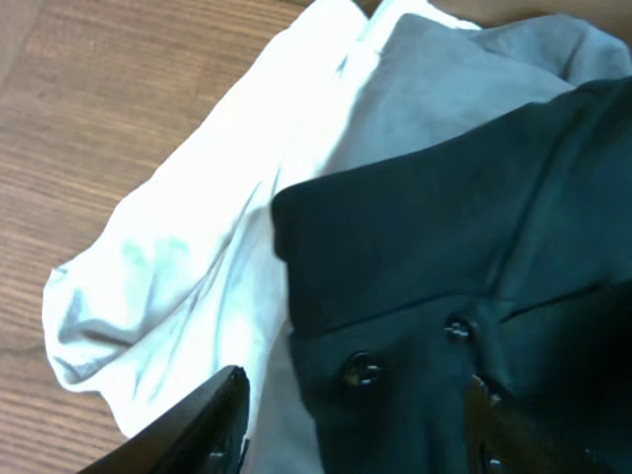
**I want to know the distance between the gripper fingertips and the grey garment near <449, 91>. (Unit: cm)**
Roughly 14.9 centimetres

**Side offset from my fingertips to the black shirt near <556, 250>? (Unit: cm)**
Right 7.1 centimetres

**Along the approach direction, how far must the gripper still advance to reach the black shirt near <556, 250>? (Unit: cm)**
Roughly 6.4 centimetres

